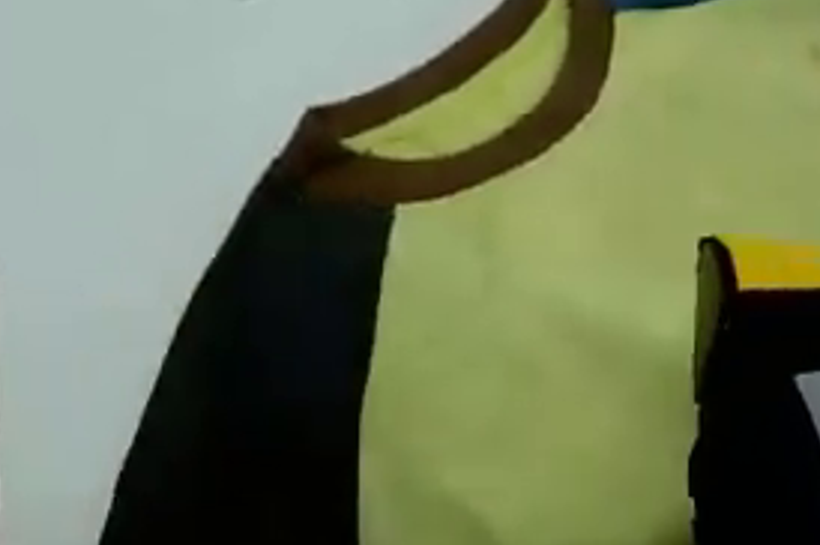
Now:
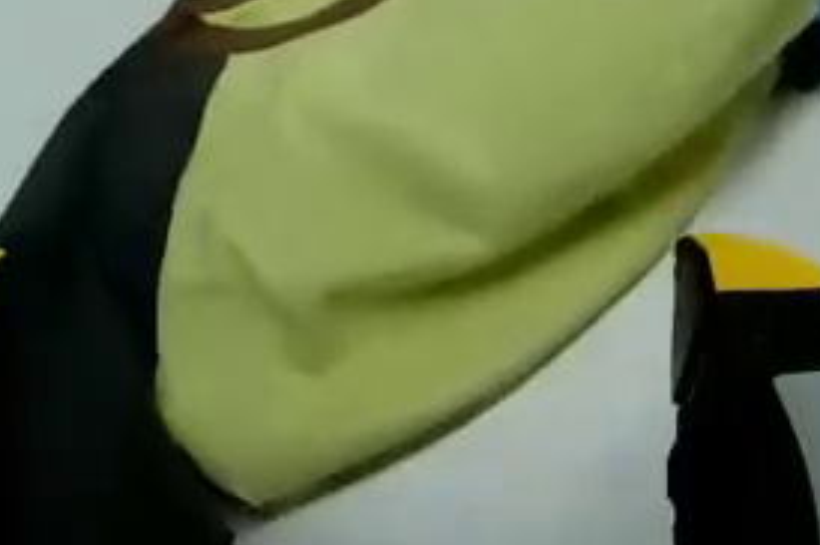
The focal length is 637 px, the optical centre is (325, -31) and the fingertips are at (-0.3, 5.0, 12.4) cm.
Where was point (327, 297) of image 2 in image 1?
out of view
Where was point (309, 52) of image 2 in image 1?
[508, 203]
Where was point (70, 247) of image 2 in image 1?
[228, 475]
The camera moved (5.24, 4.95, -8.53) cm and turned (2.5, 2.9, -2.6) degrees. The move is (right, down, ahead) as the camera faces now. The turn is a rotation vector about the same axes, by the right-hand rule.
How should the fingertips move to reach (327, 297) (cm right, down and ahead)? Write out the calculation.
In image 1: out of view, so can't triangulate
Depth: about 16.9 cm
Right of the camera: about 0.1 cm
Down from the camera: about 9.6 cm
Offset = (right, down, depth) - fingertips = (0.1, 9.6, 16.9) - (-0.3, 5.0, 12.4) = (0.4, 4.6, 4.5) cm
Between the fingers? no
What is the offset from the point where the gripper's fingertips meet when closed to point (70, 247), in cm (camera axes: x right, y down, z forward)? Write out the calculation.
In image 1: (228, 475)
Lens distortion: too large to triangulate
Depth: about 19.7 cm
Right of the camera: about -9.0 cm
Down from the camera: about 9.8 cm
Offset = (right, down, depth) - fingertips = (-9.0, 9.8, 19.7) - (-0.3, 5.0, 12.4) = (-8.7, 4.8, 7.3) cm
Between the fingers? no
